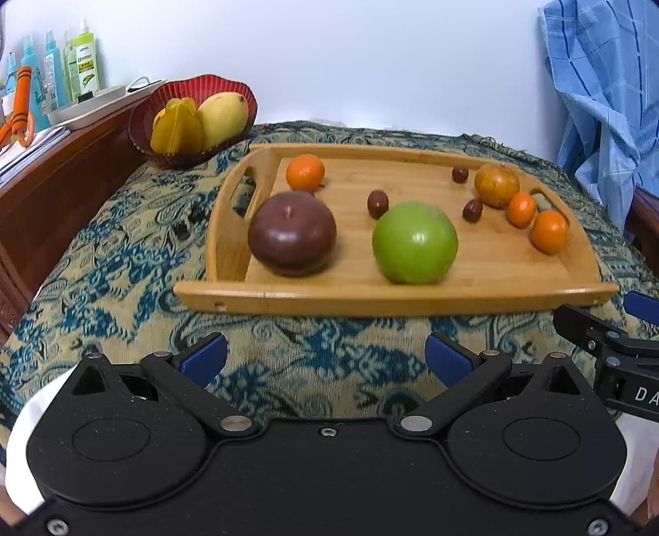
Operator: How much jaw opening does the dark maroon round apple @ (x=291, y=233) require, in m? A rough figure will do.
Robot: about 0.06 metres
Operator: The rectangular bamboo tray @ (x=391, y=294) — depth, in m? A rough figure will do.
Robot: about 0.19 metres
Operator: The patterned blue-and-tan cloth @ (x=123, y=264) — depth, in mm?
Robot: about 248 millimetres
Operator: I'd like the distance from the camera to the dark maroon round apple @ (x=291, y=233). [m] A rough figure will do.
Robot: about 0.20 metres
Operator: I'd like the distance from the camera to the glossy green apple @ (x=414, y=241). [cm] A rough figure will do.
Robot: about 19 centimetres
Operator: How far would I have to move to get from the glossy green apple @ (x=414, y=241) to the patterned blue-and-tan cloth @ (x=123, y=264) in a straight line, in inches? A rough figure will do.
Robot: about 10 inches
